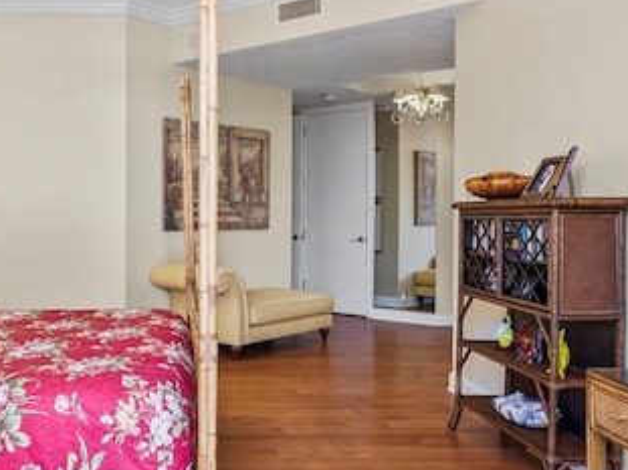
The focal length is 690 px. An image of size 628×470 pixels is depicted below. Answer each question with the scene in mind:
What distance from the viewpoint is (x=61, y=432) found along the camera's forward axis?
207 cm

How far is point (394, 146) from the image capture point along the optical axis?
863 cm

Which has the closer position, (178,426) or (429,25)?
(178,426)

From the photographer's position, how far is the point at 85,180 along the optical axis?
206 inches

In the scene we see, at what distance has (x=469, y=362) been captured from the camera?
185 inches

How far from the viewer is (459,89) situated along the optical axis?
4620mm

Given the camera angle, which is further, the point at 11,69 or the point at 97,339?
the point at 11,69

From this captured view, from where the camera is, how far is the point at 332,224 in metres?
8.12

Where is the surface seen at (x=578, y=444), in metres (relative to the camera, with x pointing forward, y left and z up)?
(3.29, -1.10, -0.90)

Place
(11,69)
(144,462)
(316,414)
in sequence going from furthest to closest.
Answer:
(11,69)
(316,414)
(144,462)

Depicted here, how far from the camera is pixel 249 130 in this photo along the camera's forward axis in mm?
6737

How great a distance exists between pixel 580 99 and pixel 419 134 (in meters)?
5.25

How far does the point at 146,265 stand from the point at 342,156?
323cm

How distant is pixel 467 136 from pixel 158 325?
2393mm

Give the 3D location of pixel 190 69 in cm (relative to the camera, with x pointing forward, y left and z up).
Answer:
(593, 109, 147)

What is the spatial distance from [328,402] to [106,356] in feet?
7.29

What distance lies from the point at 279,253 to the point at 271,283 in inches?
12.7

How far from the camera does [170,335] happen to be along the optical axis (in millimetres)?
2959

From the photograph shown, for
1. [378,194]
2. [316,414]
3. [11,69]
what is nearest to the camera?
[316,414]

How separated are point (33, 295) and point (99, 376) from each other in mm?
3337

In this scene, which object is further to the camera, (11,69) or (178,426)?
(11,69)

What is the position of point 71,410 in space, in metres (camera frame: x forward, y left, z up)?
(2.08, 0.76, -0.55)

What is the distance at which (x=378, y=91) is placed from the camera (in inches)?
296
